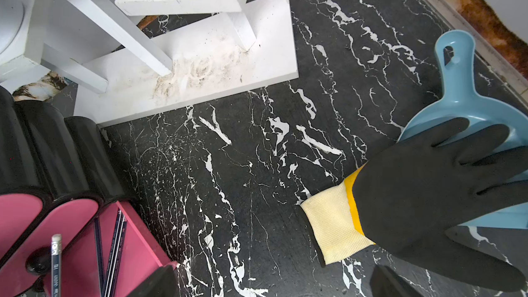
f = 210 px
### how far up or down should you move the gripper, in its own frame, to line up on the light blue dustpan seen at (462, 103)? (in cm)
Up 3.3 cm.

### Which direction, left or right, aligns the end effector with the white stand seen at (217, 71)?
Left.

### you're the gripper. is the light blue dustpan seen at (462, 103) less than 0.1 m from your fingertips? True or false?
False.

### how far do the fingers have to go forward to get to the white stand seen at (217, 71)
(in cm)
31.4 cm.

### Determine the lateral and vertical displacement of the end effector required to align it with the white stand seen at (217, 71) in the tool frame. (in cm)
Left 9.9 cm; up 5.1 cm.

